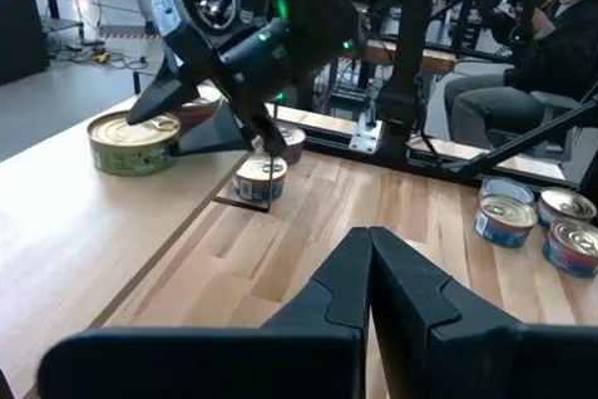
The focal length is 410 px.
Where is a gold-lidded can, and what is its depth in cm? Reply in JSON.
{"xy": [129, 147], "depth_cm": 37.4}
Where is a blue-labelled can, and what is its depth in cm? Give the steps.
Location: (505, 216)
Endpoints: (476, 213), (530, 228)
Size in pixels = √((530 − 476)² + (228 − 213)²) = 56 px
Actual size ≈ 7.9 cm
Depth = focal length × actual size / size in pixels = 410 × 7.9 / 56 = 57.8 cm
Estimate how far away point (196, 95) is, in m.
0.330
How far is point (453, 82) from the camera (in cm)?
232.5
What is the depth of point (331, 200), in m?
0.664
